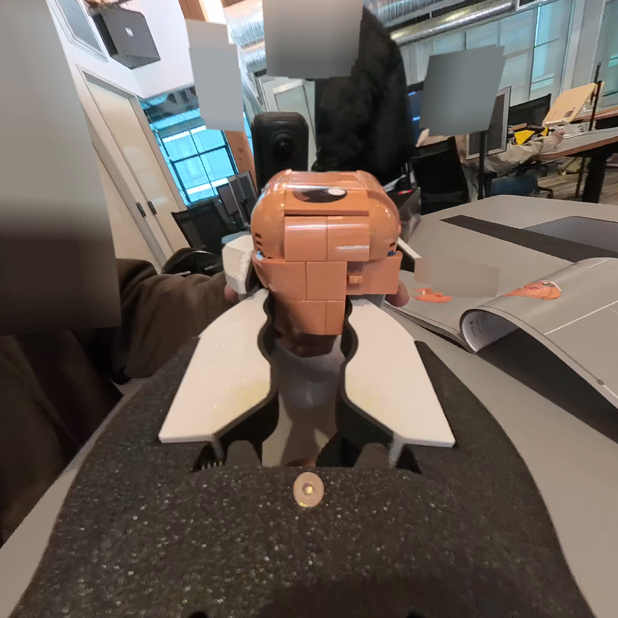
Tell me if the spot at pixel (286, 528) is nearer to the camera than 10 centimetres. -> Yes
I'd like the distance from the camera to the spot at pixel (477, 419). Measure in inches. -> Close to 2.7 inches.
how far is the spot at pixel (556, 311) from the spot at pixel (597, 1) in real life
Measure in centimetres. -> I'd say 819.5 centimetres.
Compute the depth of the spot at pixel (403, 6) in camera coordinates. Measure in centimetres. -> About 382.6 centimetres from the camera.
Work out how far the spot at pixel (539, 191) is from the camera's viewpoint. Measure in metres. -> About 3.268 metres from the camera.
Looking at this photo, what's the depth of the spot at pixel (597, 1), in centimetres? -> Somewhere near 439.6 centimetres.
